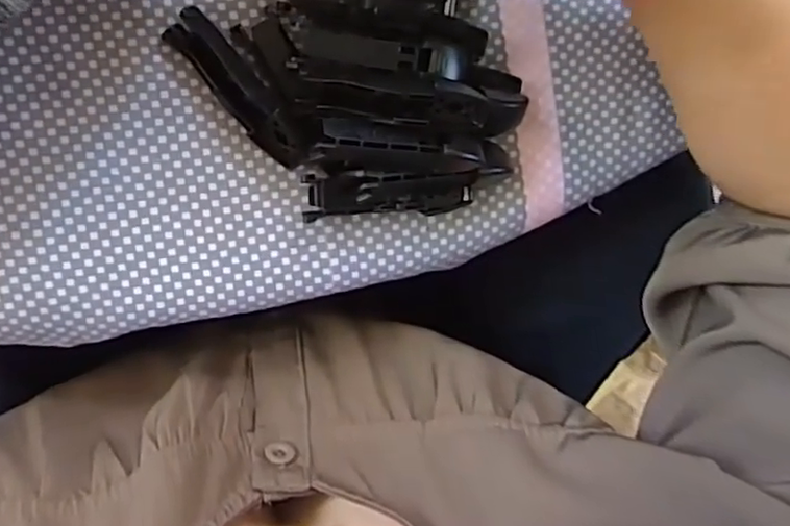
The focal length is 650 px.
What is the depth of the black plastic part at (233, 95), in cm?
24.3
